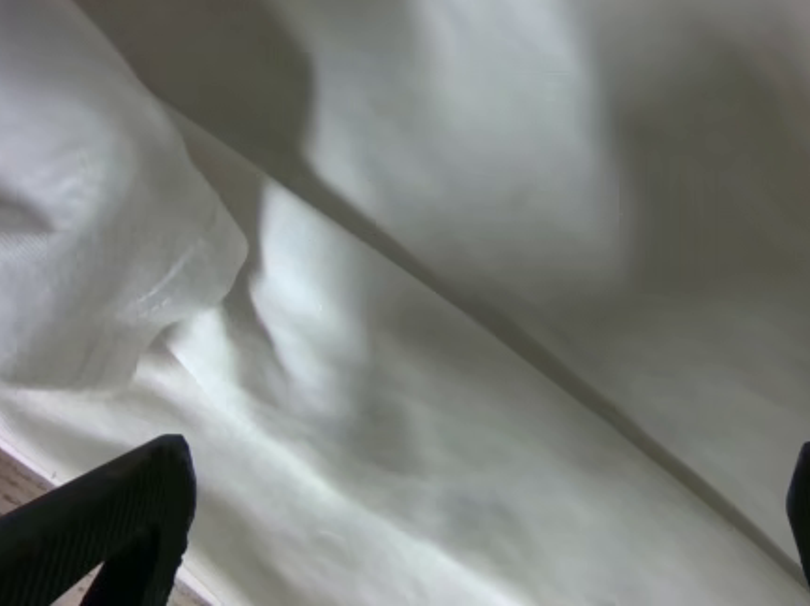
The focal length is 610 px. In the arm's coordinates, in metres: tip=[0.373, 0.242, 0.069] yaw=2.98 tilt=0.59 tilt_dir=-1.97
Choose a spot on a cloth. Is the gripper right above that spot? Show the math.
Cloth: pixel (651, 184)
Where the gripper would land: (447, 430)
Gap right in the picture ≈ 0.061 m
Gap up in the picture ≈ 0.074 m
Picture right, in the arm's axes = (cos(yaw), sin(yaw)) = (cos(2.98), sin(2.98)) = (-0.987, 0.161)
Picture up, in the arm's axes = (-sin(yaw), cos(yaw)) = (-0.161, -0.987)
Move = gap right * picture right + gap up * picture up = 0.061 * (-0.987, 0.161) + 0.074 * (-0.161, -0.987) = (-0.072, -0.063) m
New position = tip + move = (0.373, 0.242) + (-0.072, -0.063) = (0.301, 0.179) m
Distance to move = sqrt((-0.072)^2 + (-0.063)^2) = 0.096 m
Lined up (within 0.02 m)? 0.096 >= 0.02, so no
